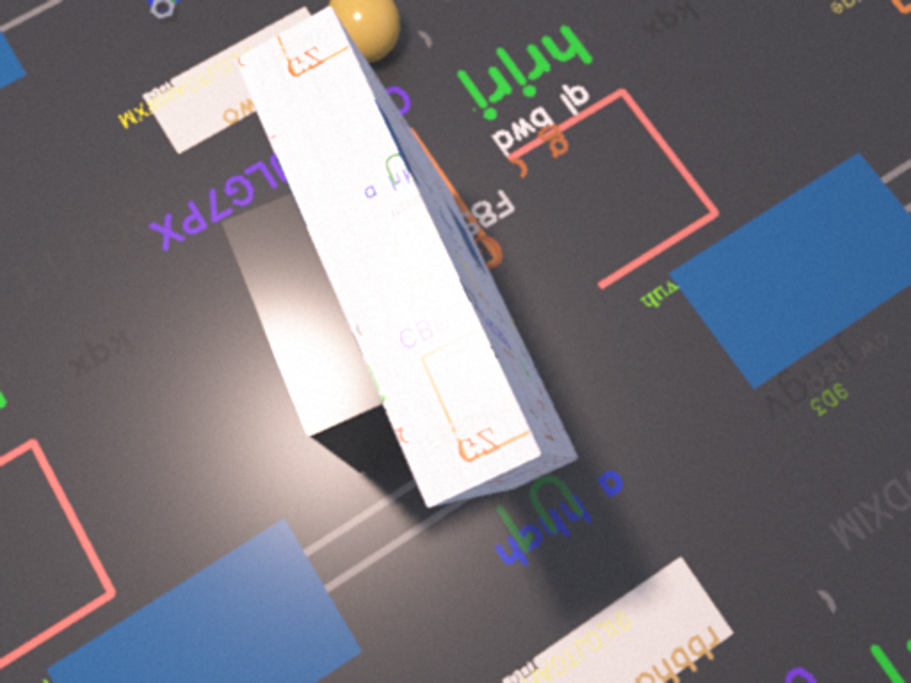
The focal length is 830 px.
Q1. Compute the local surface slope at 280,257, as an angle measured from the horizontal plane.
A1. 0°.

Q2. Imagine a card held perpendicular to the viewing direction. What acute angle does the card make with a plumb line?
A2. 76°.

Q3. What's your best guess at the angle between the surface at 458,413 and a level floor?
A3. 13°.

